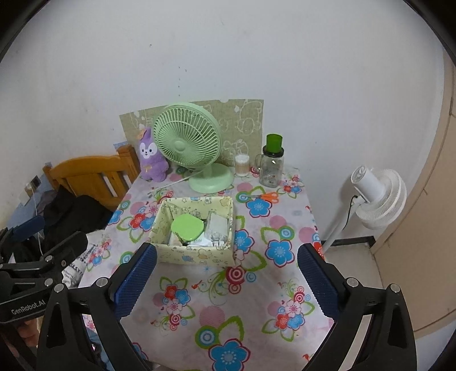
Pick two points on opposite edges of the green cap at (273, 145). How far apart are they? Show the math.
Real size ≈ 6.5 cm
Edges: (273, 153), (274, 133)
Size in pixels = √((274 - 273)² + (153 - 133)²) = 20 px
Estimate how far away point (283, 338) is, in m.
0.274
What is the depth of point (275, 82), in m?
0.508
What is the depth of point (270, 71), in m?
0.482
